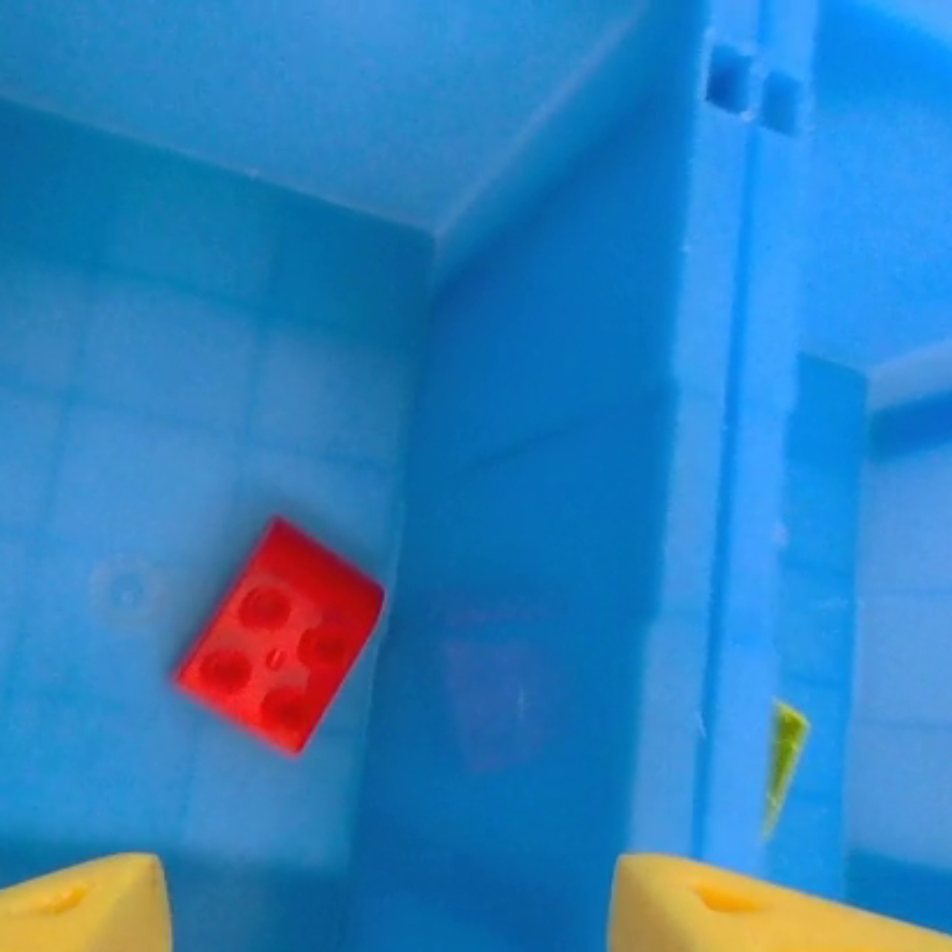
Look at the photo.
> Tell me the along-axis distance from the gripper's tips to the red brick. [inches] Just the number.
4.2
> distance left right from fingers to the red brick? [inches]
left 0.9
